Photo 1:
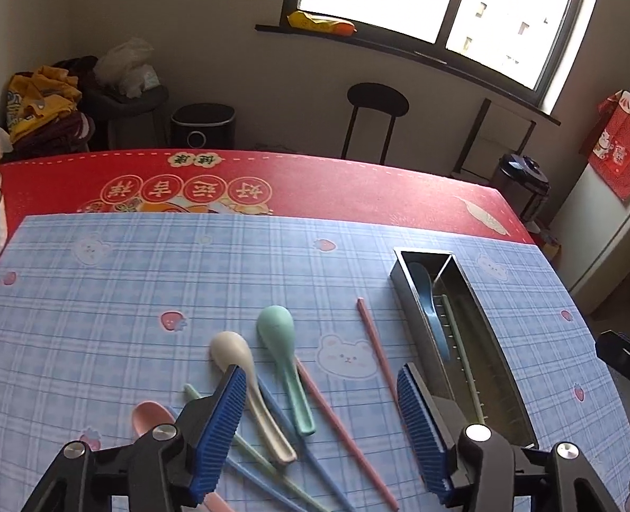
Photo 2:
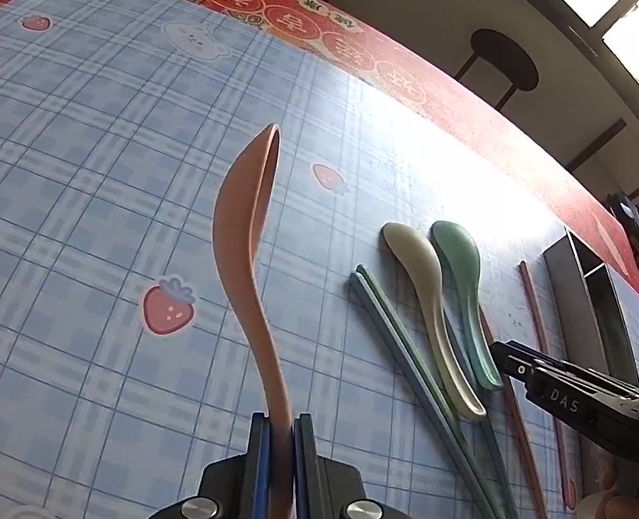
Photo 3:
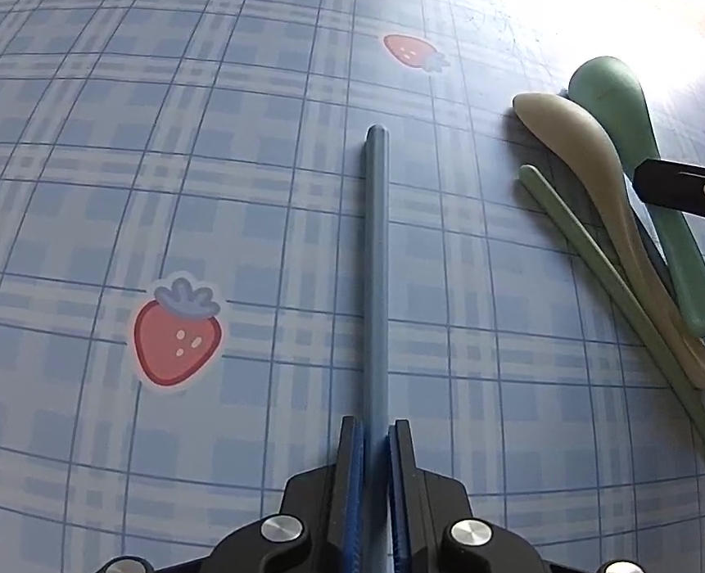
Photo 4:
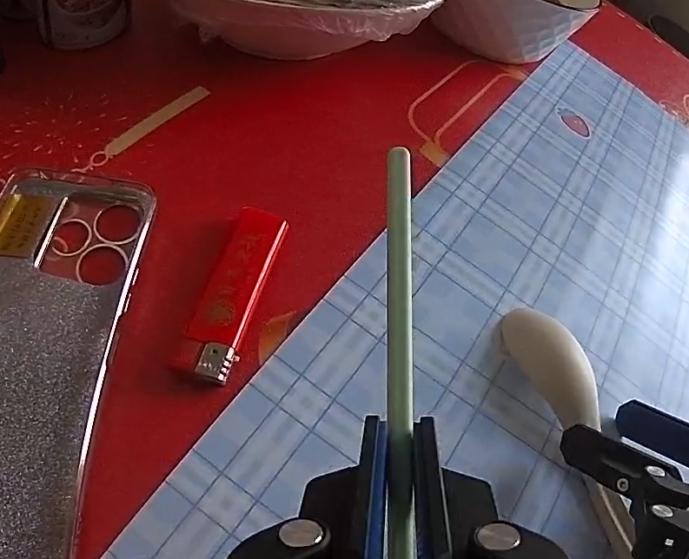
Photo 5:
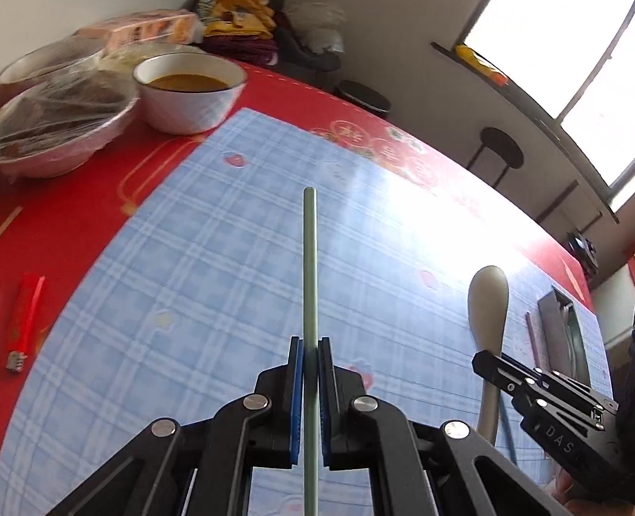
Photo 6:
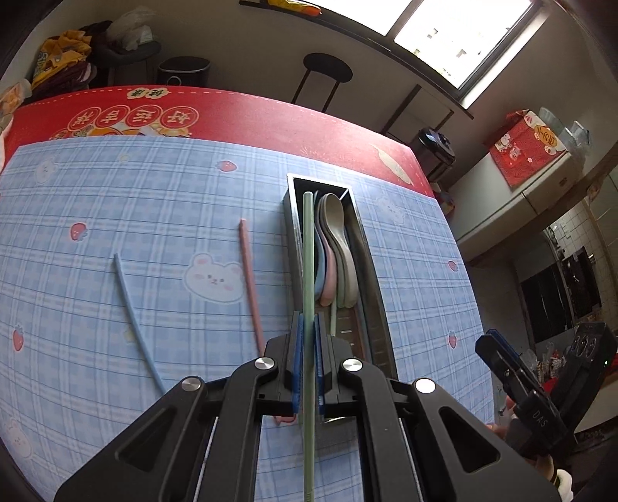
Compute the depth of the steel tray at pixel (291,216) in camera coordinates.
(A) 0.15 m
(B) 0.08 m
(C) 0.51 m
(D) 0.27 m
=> D
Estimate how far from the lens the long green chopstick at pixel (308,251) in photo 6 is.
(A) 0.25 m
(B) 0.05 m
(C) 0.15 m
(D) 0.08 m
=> C
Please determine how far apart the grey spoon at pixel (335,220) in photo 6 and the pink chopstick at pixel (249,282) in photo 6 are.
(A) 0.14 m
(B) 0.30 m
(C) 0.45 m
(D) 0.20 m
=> A
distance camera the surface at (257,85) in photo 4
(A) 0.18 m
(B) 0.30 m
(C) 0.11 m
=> B
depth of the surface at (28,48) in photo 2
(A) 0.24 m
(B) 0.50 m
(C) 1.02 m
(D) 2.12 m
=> A
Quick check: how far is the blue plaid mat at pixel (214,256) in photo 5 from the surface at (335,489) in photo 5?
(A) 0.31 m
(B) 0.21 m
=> B
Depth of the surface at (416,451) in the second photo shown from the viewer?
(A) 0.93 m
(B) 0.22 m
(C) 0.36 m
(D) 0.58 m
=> B
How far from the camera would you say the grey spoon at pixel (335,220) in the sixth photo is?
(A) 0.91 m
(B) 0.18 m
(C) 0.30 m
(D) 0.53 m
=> C
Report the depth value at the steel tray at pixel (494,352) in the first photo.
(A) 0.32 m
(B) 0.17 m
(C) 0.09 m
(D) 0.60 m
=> A
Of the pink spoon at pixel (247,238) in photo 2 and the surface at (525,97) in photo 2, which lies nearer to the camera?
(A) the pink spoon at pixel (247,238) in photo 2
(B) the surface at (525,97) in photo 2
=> A
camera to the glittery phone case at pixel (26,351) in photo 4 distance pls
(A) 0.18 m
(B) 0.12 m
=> A
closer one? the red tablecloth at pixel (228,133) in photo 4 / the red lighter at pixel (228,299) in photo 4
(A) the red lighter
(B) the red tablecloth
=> A
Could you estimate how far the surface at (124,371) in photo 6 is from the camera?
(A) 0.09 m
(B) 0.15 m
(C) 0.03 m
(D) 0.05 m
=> B
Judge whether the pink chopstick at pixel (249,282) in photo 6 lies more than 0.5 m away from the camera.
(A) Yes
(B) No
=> B
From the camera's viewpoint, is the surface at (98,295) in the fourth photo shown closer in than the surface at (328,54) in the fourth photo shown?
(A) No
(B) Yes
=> B
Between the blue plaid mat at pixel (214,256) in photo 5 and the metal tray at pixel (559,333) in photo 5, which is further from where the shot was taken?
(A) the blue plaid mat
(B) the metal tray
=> B
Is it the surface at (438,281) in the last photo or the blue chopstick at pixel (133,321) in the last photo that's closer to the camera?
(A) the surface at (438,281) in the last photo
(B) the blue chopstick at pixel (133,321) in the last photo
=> B
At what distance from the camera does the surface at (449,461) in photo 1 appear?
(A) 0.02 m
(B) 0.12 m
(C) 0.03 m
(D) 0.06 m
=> D
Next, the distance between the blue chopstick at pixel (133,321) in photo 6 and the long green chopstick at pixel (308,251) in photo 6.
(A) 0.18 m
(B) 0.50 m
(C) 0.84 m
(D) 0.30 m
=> A
